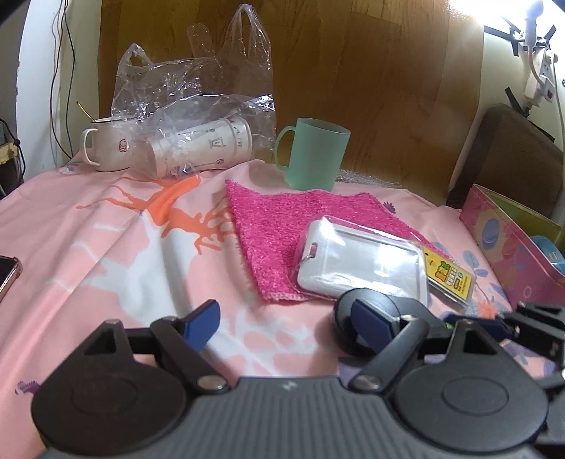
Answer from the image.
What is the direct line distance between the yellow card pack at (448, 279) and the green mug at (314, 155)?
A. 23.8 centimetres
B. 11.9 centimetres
A
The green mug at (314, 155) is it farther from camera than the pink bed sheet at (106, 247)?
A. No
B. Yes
B
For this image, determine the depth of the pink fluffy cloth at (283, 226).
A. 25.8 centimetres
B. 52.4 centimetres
A
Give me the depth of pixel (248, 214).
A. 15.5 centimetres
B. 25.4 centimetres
B
